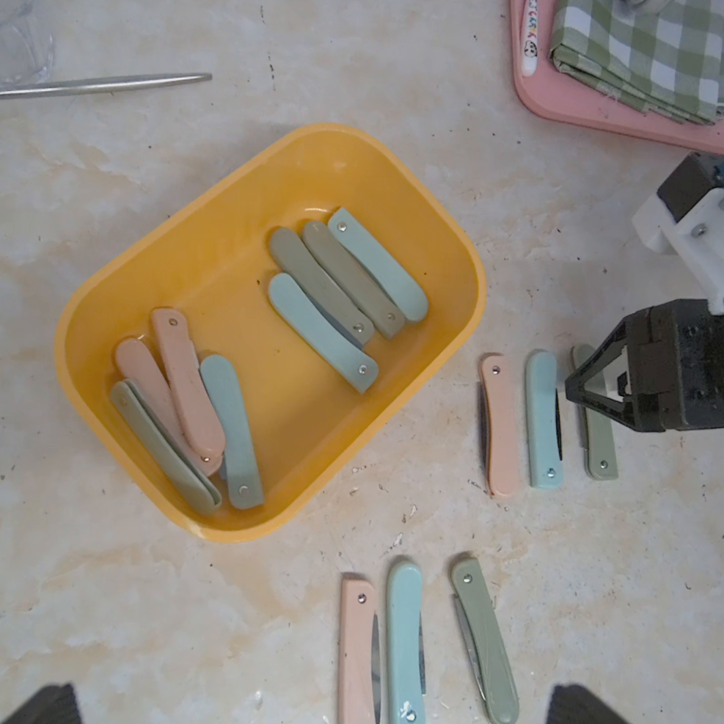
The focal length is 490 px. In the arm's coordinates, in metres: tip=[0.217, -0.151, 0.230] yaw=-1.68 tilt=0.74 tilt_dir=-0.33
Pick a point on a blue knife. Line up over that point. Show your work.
Blue knife: pixel (543, 421)
Spot straight below the gripper: (224, 595)
Offset right in the picture ≈ 0.227 m
Offset up in the picture ≈ 0.108 m
Picture right, in the arm's axes = (cos(yaw), sin(yaw)) = (cos(-1.68), sin(-1.68)) = (-0.109, -0.994)
Picture up, in the arm's axes = (-sin(yaw), cos(yaw)) = (0.994, -0.109)
Move = offset right × picture right + offset up × picture up = 0.227 × (-0.109, -0.994) + 0.108 × (0.994, -0.109) = (0.083, -0.237) m
Goal = tip + move = (0.217, -0.151) + (0.083, -0.237) = (0.300, -0.388) m
Length of the move = √(0.083² + (-0.237)²) = 0.251 m
Lined up to begin with (within 0.02 m)? 0.251 ≥ 0.02, so no
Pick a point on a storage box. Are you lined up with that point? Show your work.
Storage box: pixel (233, 207)
Spot straight below the gripper: (224, 595)
Offset right in the picture ≈ -0.003 m
Offset up in the picture ≈ 0.225 m
Picture right, in the arm's axes = (cos(yaw), sin(yaw)) = (cos(-1.68), sin(-1.68)) = (-0.109, -0.994)
Picture up, in the arm's axes = (-sin(yaw), cos(yaw)) = (0.994, -0.109)
Move = offset right × picture right + offset up × picture up = -0.003 × (-0.109, -0.994) + 0.225 × (0.994, -0.109) = (0.224, -0.022) m
Goal = tip + move = (0.217, -0.151) + (0.224, -0.022) = (0.441, -0.173) m
Length of the move = √(0.224² + (-0.022)²) = 0.225 m
Lined up (within 0.02 m)? 0.225 ≥ 0.02, so no
